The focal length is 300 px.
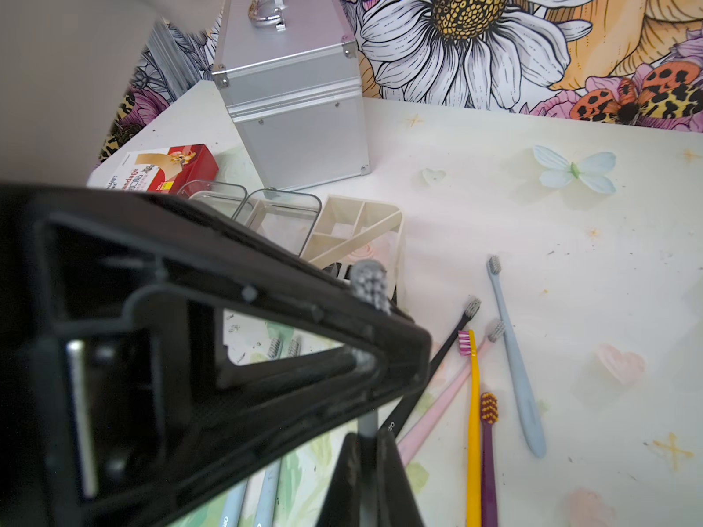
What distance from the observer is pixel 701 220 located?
1.070 ft

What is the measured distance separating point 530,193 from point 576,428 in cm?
26.8

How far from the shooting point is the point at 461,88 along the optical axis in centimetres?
51.1

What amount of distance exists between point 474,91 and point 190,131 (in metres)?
0.526

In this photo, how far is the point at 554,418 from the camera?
0.243 meters

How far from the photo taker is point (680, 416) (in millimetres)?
230

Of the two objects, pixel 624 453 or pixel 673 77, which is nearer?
pixel 624 453

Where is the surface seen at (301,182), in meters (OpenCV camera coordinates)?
(-0.073, -0.110, 0.446)

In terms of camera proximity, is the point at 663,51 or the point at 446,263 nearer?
the point at 446,263

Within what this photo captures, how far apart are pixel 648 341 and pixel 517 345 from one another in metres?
0.123

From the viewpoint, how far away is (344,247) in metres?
0.235

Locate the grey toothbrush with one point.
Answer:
(370, 282)

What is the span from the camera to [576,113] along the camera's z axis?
0.466 m

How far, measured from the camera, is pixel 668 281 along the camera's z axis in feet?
0.963

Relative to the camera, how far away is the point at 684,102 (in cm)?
40.2

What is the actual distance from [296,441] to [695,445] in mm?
340

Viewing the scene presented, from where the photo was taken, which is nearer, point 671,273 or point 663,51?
point 671,273

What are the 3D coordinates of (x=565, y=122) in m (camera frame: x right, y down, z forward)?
(0.335, -0.205, 0.453)
